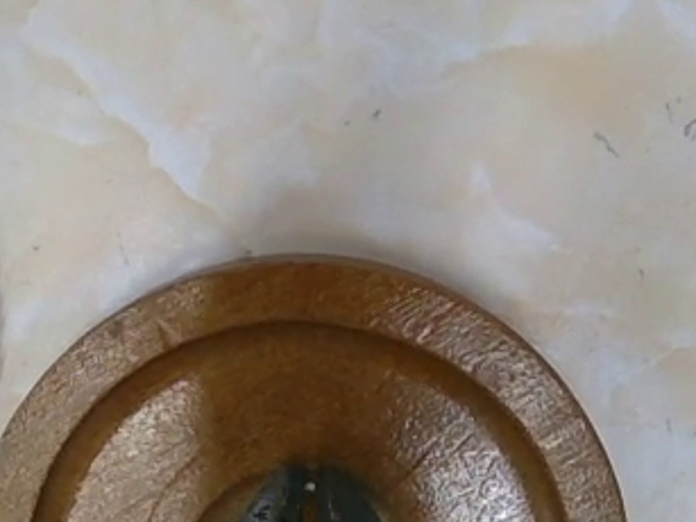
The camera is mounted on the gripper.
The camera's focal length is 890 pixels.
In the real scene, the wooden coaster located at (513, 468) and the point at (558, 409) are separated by 1.3 cm, point to point.
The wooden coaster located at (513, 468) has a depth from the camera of 14.5 cm.
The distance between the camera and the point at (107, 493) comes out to 14.3 cm.
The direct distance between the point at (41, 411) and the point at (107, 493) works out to 1.7 cm.
